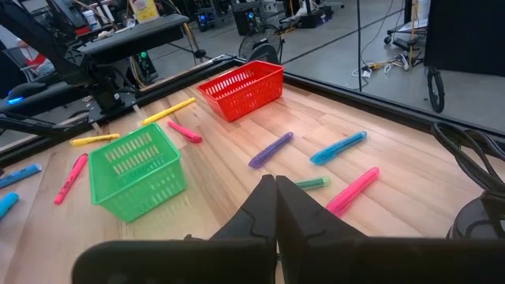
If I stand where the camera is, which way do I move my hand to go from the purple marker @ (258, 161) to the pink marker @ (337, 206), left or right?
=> right
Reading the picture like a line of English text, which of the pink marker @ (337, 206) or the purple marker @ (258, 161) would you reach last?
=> the pink marker
